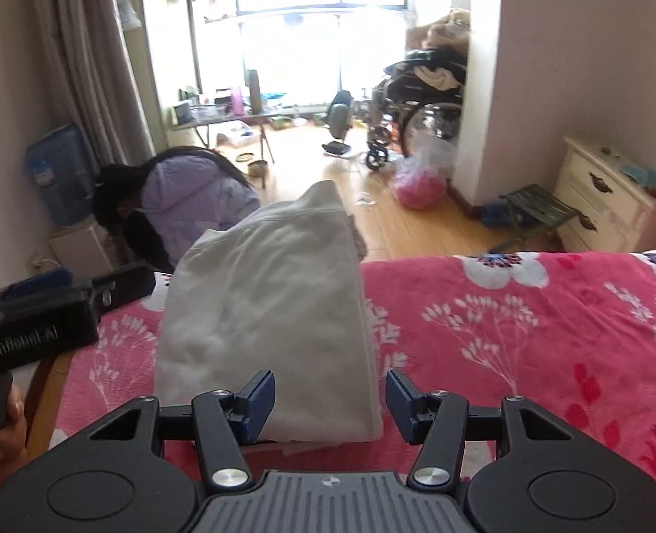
Length of the straight line joining the wheelchair at x=413, y=103 and the pink flowered bedspread at x=520, y=329?
=> 152.1 centimetres
How far is the lilac padded jacket at x=186, y=200 from the folded cream-white garment at x=270, y=311?
=> 67.4 centimetres
How far does the camera sit from the wheelchair at x=413, y=103?
=> 164.6 centimetres
What's the distance from my viewpoint to the folding stool at x=538, y=214?
=> 117.9 centimetres
How much farther away does the spot at x=351, y=175 sit than the cream nightstand at x=612, y=200?
=> 96.6 centimetres
Which is closer to the camera if you compare the pink flowered bedspread at x=520, y=329 and the lilac padded jacket at x=186, y=200?
=> the pink flowered bedspread
